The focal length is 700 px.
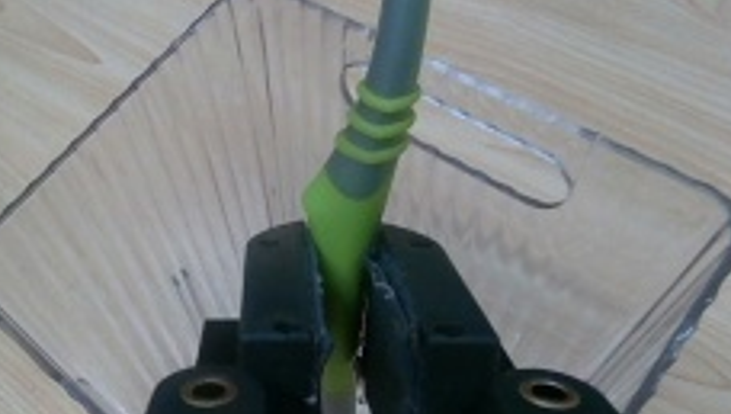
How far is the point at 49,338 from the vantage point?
145 mm

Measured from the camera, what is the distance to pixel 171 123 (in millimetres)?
155

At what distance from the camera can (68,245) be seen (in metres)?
0.143

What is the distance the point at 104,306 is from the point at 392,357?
0.099 m

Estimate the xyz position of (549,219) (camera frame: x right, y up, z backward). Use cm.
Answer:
(3.6, -0.3, -14.7)

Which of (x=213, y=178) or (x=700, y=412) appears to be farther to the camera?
(x=700, y=412)

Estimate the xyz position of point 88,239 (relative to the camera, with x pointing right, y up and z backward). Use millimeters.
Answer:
(-61, -7, -147)

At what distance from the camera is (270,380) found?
76 mm

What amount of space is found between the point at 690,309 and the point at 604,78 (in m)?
0.210

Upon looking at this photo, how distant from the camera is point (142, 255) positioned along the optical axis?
6.52 inches

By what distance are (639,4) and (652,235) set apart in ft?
0.762

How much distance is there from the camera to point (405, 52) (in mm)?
87

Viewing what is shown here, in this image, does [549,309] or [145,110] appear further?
[549,309]

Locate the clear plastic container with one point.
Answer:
(72, 213)

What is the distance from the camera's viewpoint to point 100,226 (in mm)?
149

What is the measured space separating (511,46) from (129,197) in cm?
21.0

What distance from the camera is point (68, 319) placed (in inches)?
5.88
